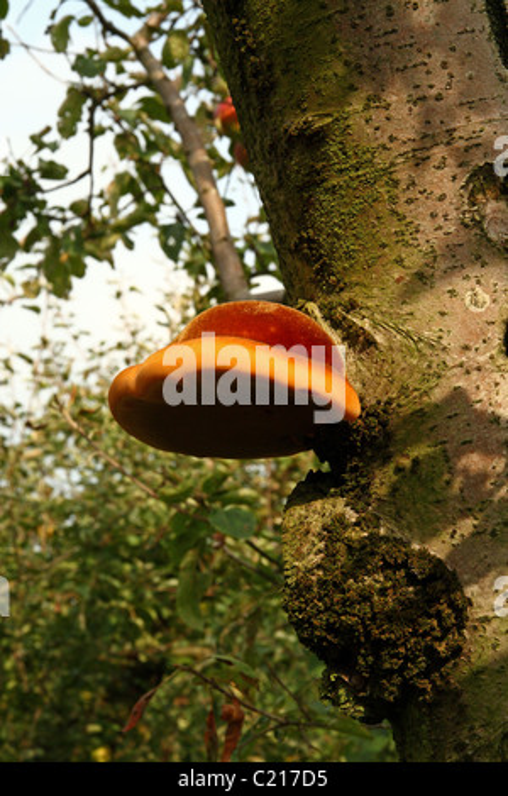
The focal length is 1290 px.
Along the viewing direction, how far away is the spot at pixel column 341, row 77? Measure in inches.
Answer: 28.9 inches
which one closer to camera, the twig located at column 104, row 453 or the fungus cap?
Answer: the fungus cap
How far from the camera would you say the green leaf located at column 190, row 591 is? Measure in inches.
Answer: 46.9 inches
